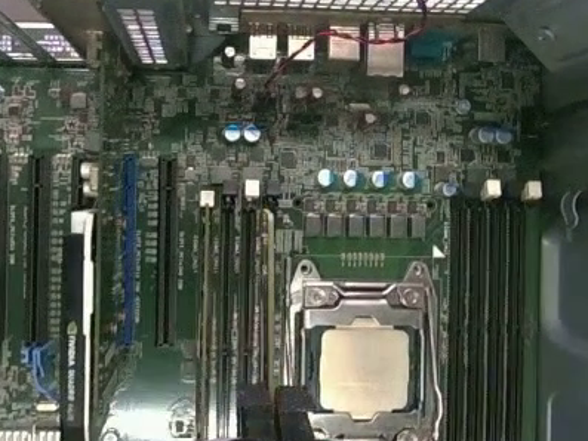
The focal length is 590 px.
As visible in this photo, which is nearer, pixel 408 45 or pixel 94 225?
pixel 94 225

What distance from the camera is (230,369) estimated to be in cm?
28.7

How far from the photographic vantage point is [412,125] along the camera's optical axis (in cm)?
29.7

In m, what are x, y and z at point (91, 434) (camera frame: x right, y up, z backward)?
(-0.076, -0.080, -0.216)

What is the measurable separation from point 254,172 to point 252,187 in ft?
0.059

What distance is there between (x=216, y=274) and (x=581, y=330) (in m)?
0.171

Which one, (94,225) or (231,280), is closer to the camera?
(94,225)

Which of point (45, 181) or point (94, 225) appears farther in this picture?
point (45, 181)

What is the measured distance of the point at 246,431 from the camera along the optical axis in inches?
5.27

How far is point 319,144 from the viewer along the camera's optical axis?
0.290m

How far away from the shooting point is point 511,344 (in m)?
0.307

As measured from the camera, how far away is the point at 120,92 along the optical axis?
0.234 metres

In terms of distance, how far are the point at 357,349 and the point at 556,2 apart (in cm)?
17.2

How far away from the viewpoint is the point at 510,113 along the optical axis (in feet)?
1.001

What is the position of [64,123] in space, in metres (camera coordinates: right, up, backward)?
(-0.110, 0.047, -0.271)

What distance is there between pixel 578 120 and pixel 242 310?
0.179 metres

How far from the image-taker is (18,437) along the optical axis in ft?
0.879

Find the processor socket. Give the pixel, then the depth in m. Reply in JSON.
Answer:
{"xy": [363, 363], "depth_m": 0.291}
